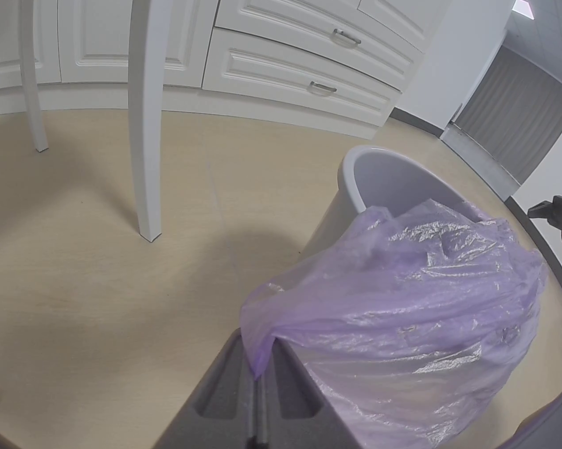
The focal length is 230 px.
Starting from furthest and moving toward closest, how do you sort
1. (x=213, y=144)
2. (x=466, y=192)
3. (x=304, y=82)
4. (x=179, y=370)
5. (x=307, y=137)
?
1. (x=466, y=192)
2. (x=307, y=137)
3. (x=304, y=82)
4. (x=213, y=144)
5. (x=179, y=370)

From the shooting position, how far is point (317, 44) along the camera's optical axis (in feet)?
1.87

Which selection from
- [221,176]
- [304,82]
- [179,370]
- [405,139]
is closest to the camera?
[179,370]

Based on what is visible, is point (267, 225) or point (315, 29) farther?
point (315, 29)

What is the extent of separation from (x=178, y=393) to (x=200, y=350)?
0.06 meters

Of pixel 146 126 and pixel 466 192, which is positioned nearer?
pixel 146 126

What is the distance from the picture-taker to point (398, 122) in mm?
1634

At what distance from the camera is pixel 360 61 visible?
659 mm

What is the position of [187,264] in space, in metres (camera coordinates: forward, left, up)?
(0.325, 0.139, -0.062)

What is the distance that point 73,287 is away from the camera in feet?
0.75

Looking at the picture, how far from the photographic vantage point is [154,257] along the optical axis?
1.015ft

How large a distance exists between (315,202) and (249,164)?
18.6 centimetres

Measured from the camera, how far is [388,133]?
49.52 inches

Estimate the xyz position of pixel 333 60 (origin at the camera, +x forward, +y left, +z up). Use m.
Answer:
(0.631, -0.181, 0.523)

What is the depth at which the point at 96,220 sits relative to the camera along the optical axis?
0.994ft

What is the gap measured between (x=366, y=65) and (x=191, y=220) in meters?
0.78

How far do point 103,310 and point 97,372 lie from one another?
0.08 m

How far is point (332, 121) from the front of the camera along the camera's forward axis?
0.85 metres

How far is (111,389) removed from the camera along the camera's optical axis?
7.21 inches

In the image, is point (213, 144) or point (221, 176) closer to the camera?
point (221, 176)

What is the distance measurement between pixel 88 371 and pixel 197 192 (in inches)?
13.59

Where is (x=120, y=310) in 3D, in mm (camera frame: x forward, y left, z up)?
(245, 204, -115)

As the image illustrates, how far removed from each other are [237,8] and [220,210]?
51.7cm
